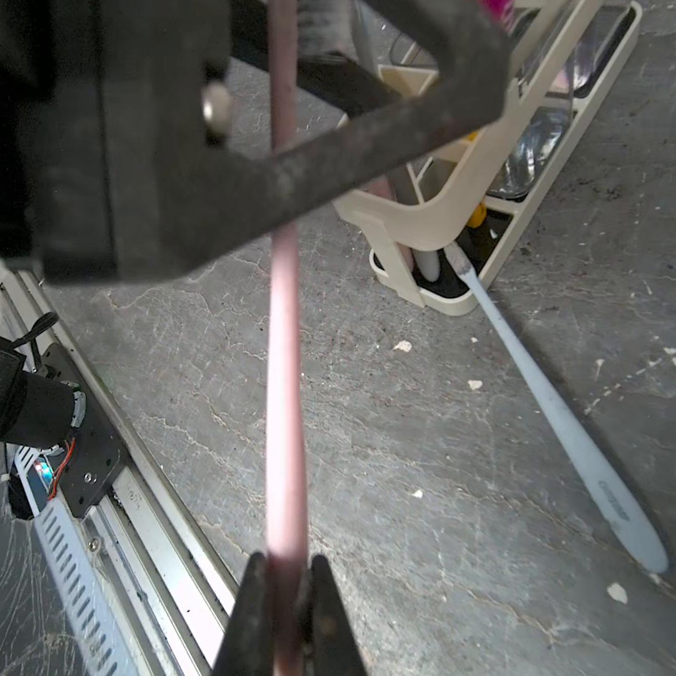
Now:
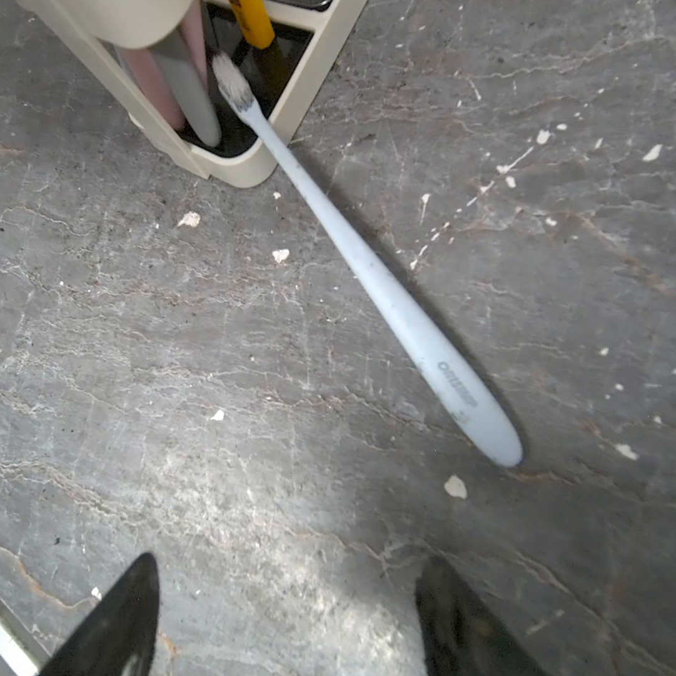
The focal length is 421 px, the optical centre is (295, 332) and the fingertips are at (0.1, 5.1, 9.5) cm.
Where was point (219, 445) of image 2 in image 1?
[418, 516]
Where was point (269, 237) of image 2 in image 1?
[466, 370]
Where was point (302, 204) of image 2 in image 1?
[498, 350]
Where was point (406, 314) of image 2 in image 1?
[581, 450]
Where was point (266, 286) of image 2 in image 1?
[462, 405]
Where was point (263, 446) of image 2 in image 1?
[453, 524]
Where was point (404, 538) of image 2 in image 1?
[569, 623]
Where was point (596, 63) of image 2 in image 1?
out of view
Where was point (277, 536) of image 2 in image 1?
[461, 596]
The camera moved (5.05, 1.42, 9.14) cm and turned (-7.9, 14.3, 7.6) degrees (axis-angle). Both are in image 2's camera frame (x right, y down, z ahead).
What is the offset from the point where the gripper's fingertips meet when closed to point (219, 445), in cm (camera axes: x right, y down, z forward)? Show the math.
In image 1: (418, 516)
Lens distortion: small
With the camera's turn undone = (418, 516) rotated by (7.9, -14.3, -7.6) degrees = (324, 435)
Shift in x = 324 - 219 = 105 px
Pixels from centre = 324 - 295 = 29 px
Depth = (focal length × move right - pixels from centre × move ahead) / shift = (421 × 5.05 - 29 × 9.14) / 105 = (2126.05 - 265.06) / 105 = 1860.99 / 105 = 17.7 cm
Right of the camera ≈ -3.2 cm
Down from the camera ≈ 4.4 cm
Offset = (right, down, depth) - fingertips = (-3.2, 4.4, 17.7) - (0.1, 5.1, 9.5) = (-3.3, -0.7, 8.2) cm
Between the fingers? no
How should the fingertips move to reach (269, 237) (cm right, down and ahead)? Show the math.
In image 1: (466, 370)
Lens distortion: small
With the camera's turn undone = (466, 370) rotated by (7.9, -14.3, -7.6) degrees = (352, 296)
Shift in x = 352 - 269 = 83 px
Pixels from centre = 352 - 295 = 57 px
Depth = (focal length × move right - pixels from centre × move ahead) / shift = (421 × 5.05 - 57 × 9.14) / 83 = (2126.05 - 520.98) / 83 = 1605.07 / 83 = 19.3 cm
Right of the camera ≈ -1.2 cm
Down from the camera ≈ -4.1 cm
Offset = (right, down, depth) - fingertips = (-1.2, -4.1, 19.3) - (0.1, 5.1, 9.5) = (-1.3, -9.2, 9.8) cm
Between the fingers? no
